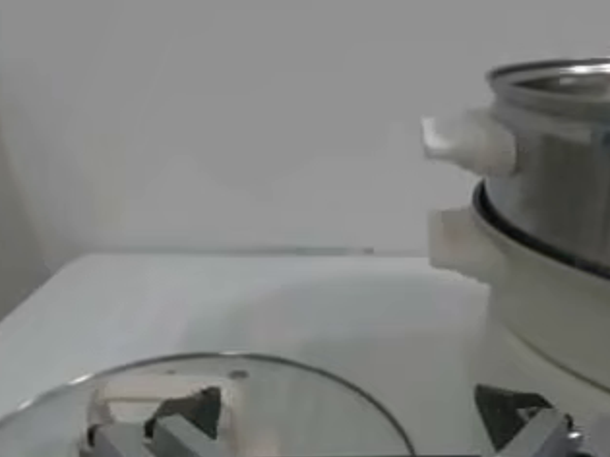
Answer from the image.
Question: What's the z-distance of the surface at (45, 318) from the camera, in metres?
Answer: 0.580 metres.

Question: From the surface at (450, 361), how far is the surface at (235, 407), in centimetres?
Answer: 21.2 centimetres.

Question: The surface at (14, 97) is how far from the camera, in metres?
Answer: 0.689 metres.

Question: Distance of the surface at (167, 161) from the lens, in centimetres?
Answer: 69.5 centimetres.

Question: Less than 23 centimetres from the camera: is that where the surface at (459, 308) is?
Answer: No.

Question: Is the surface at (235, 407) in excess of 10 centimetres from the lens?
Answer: Yes.

